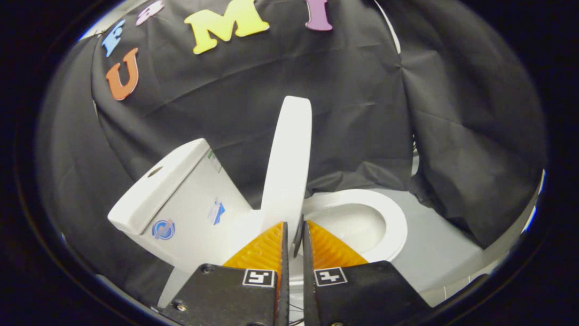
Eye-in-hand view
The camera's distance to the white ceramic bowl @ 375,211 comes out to 17.8 in.
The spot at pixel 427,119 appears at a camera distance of 24.3 in.
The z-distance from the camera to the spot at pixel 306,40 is 25.9 in.
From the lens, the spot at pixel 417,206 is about 28.8 in away.
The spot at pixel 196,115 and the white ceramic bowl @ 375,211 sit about 37.6 in from each other.
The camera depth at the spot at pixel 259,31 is 23.0 in.
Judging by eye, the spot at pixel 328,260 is 3.3 in from the camera.
